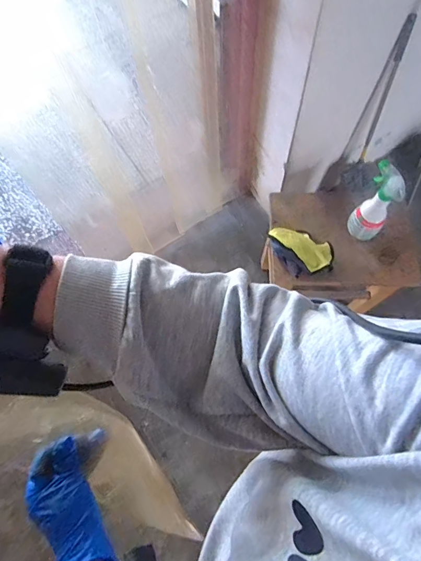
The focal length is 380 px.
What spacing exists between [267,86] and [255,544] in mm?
1057

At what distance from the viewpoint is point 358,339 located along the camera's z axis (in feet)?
0.676

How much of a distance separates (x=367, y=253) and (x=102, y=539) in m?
0.834

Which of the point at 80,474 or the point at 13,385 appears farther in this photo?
the point at 80,474

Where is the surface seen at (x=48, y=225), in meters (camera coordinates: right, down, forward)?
(-0.629, -0.212, 1.467)

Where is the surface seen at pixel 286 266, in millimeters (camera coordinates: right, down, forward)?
(189, -34, 943)

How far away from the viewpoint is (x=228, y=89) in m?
1.079

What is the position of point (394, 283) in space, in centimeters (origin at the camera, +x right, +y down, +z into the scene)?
(45.5, 0.8, 93.5)

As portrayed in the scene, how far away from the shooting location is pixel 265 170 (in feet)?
4.217

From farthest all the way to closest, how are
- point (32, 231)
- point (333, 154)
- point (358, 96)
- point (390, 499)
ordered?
point (32, 231) > point (333, 154) > point (358, 96) > point (390, 499)

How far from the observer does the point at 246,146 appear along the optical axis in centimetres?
128.7

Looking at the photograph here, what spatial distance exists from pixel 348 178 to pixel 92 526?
1203mm

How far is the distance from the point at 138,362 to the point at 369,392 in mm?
139

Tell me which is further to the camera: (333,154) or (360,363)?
(333,154)

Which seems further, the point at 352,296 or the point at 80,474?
the point at 352,296

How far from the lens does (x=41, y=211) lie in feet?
4.846

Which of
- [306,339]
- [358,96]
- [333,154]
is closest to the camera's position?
[306,339]

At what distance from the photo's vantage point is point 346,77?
3.370 ft

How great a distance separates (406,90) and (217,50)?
0.761m

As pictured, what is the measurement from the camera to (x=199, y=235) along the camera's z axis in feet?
4.563

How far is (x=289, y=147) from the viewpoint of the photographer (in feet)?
3.581

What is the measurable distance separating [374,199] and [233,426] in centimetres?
79.4

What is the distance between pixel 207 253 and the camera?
4.579 ft
